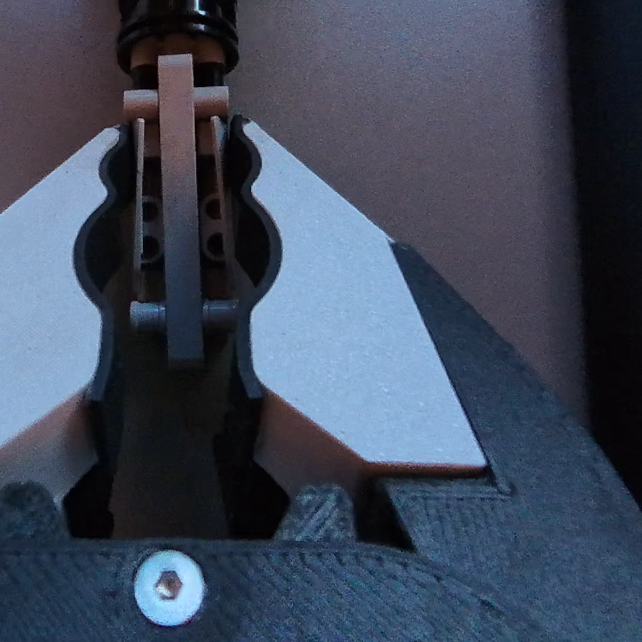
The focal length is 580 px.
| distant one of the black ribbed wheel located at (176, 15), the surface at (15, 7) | The surface at (15, 7). |
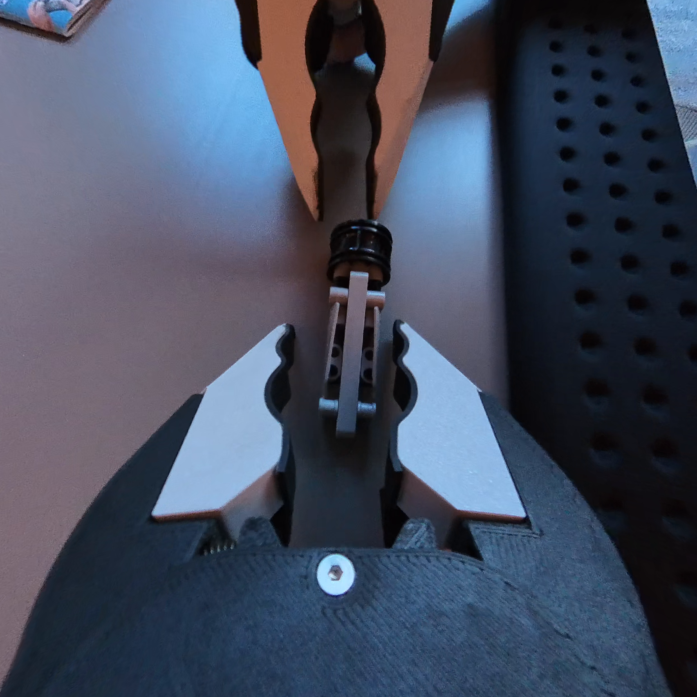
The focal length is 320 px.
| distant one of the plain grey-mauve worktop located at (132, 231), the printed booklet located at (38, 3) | The printed booklet. |
